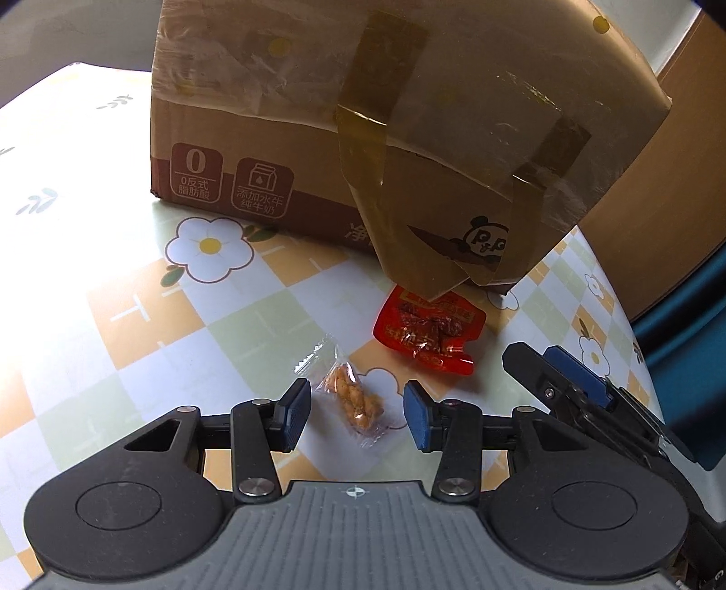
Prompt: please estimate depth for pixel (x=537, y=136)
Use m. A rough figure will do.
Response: Looks like 0.14 meters.

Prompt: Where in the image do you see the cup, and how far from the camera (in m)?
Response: I don't see any cup in this image.

